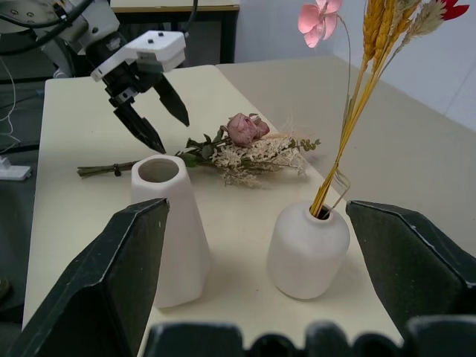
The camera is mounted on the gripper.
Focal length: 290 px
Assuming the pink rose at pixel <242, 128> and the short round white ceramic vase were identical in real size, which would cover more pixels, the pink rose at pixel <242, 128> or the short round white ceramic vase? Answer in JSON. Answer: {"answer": "the short round white ceramic vase"}
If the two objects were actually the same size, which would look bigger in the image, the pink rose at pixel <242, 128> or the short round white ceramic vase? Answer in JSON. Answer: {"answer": "the short round white ceramic vase"}
